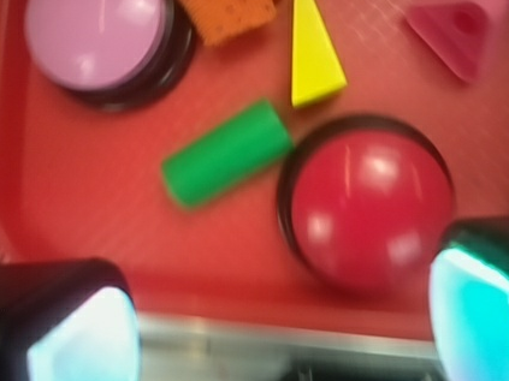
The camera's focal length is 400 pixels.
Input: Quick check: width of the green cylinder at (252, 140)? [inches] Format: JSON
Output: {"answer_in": 1.0}
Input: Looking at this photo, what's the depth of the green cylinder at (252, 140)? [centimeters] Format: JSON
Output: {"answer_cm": 18.3}
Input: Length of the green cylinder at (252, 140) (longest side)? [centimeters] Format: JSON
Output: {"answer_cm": 6.1}
